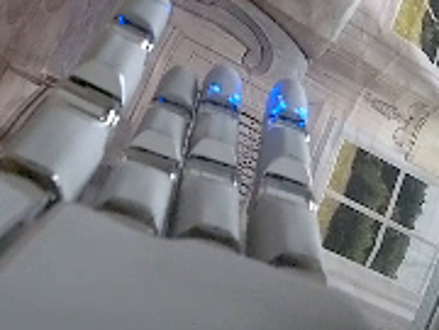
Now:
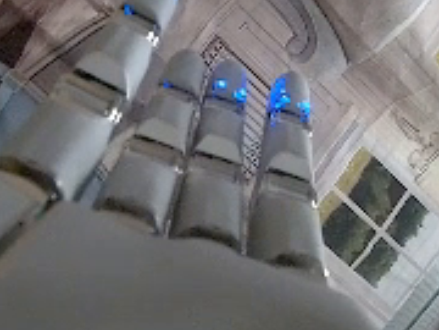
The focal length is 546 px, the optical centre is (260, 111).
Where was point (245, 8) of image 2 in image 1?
[190, 36]
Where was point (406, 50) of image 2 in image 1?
[362, 29]
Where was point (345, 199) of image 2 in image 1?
[341, 199]
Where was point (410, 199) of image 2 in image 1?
[406, 178]
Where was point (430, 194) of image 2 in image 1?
[424, 167]
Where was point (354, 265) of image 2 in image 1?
[367, 261]
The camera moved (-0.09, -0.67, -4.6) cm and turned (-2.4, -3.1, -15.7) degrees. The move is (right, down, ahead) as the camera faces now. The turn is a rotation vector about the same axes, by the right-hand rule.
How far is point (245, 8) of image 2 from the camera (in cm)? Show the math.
Same point in image 1: (190, 36)
Lens distortion: small, but non-square pixels can throw off triangulation
Depth by eye ≈ 87.1 cm
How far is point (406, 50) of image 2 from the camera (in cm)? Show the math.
Same point in image 1: (362, 29)
Lens distortion: small, but non-square pixels can throw off triangulation
Depth by eye ≈ 85.1 cm
